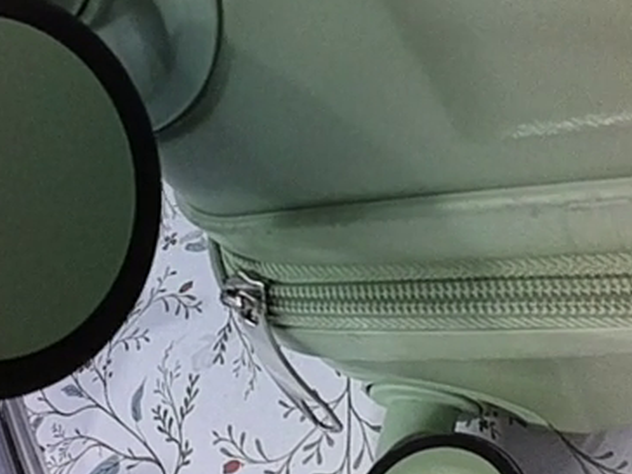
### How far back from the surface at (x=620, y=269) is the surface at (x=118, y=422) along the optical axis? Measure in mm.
~236 mm

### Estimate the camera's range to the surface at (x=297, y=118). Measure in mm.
~94 mm

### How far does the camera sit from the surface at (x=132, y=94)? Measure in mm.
~82 mm

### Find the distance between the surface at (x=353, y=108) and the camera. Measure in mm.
~87 mm

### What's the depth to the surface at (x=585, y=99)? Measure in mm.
~71 mm

